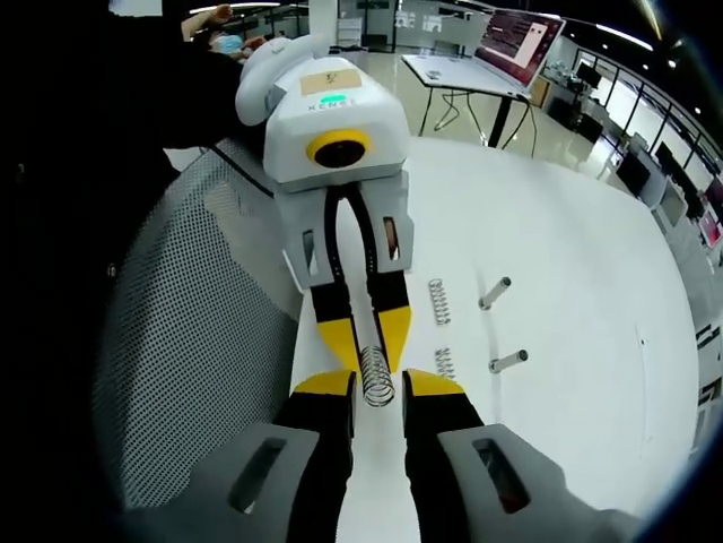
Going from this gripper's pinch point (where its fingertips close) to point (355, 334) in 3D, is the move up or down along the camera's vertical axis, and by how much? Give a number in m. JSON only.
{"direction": "up", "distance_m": 0.020}

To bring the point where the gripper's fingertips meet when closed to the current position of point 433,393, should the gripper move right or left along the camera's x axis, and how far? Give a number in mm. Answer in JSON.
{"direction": "right", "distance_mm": 20}

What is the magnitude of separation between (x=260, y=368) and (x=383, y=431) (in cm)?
14.4

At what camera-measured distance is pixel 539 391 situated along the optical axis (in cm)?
20.0

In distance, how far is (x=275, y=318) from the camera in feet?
0.85

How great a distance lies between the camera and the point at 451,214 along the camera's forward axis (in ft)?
1.12

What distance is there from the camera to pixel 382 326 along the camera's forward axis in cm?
14.4

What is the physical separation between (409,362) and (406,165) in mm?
335

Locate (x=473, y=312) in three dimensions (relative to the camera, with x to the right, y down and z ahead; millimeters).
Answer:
(120, 51, 258)

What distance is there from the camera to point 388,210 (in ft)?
0.47

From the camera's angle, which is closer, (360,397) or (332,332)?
(332,332)

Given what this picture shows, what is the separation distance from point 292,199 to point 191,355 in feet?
0.52

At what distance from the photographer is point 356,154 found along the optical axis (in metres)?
0.10

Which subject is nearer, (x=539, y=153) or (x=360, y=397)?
(x=360, y=397)

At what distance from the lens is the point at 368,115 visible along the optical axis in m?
0.08

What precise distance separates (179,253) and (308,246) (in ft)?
0.42

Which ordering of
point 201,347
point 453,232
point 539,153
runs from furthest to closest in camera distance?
point 539,153
point 453,232
point 201,347

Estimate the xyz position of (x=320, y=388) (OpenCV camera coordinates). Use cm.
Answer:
(-2.0, 4.8, 8.6)

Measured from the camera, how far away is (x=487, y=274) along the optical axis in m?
0.29

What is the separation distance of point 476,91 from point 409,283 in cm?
43.8

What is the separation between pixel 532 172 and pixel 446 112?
75.5 cm

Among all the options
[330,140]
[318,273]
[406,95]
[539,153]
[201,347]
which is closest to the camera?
[330,140]

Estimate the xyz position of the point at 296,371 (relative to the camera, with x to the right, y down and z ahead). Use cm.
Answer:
(-7.7, 10.7, 22.5)

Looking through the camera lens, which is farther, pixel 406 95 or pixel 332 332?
pixel 406 95

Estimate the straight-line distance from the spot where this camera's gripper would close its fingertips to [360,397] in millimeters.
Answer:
109

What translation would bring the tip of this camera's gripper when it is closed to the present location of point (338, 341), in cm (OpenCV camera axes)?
(-2.4, -1.7, 1.6)

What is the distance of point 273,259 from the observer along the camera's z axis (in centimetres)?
26.7
